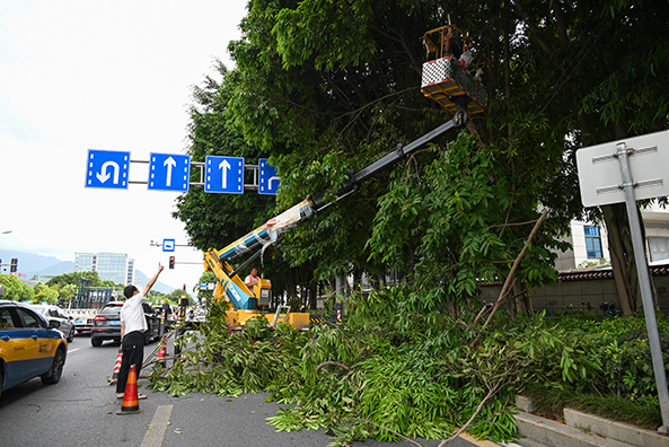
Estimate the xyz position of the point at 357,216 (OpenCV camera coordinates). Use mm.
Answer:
(618, -201, 12298)

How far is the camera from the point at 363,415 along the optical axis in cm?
534

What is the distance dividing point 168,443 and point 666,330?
19.6 ft

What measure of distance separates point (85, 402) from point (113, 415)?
47.7 inches

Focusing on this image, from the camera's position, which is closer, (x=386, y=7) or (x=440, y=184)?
(x=440, y=184)

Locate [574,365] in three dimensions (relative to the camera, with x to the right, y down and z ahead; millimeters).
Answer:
(2463, 1453, 4576)

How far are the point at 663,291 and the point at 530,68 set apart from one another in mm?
9135

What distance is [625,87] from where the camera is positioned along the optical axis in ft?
19.6

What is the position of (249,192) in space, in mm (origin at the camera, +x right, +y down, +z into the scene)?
(-3418, -1249, 17962)

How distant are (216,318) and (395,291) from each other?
4145 mm

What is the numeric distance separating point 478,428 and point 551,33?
10.1 metres

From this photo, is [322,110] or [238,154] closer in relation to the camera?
[322,110]

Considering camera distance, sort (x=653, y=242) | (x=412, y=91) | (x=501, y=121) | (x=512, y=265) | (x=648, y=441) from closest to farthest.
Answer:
(x=648, y=441)
(x=512, y=265)
(x=501, y=121)
(x=412, y=91)
(x=653, y=242)

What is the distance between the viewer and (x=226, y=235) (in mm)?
19883

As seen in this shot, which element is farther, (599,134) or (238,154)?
(238,154)

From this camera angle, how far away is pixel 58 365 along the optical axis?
8502mm

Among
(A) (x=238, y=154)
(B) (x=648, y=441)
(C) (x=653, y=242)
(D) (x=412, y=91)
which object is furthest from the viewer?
(C) (x=653, y=242)

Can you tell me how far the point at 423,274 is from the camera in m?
7.06

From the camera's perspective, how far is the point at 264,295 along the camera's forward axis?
485 inches

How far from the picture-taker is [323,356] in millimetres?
6377

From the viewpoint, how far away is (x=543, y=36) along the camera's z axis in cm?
931

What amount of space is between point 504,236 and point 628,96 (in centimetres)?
253

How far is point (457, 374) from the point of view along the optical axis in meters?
5.56
